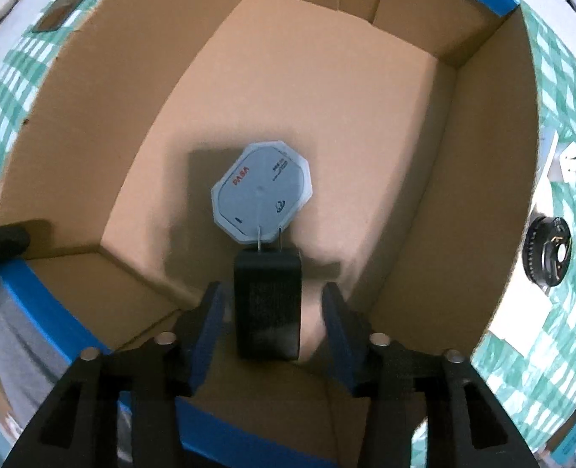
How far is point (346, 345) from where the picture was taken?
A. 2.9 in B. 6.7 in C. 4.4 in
A
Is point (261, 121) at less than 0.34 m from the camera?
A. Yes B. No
A
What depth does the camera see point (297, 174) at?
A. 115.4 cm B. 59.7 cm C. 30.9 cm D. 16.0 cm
D
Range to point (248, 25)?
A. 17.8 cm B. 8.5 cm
A
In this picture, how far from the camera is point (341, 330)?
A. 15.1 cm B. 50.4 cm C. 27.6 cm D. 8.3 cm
D
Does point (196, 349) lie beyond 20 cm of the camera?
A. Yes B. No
B
